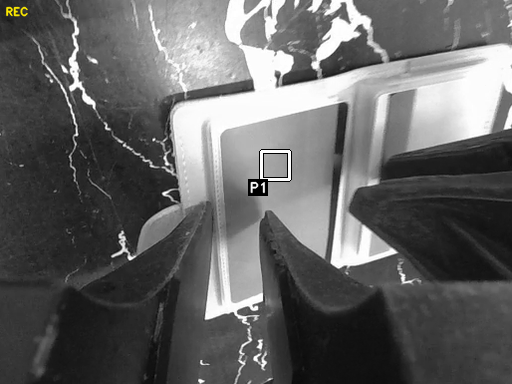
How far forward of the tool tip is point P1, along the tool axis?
0.6 inches or so.

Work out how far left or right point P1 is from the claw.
Maybe 0.6 inches right.

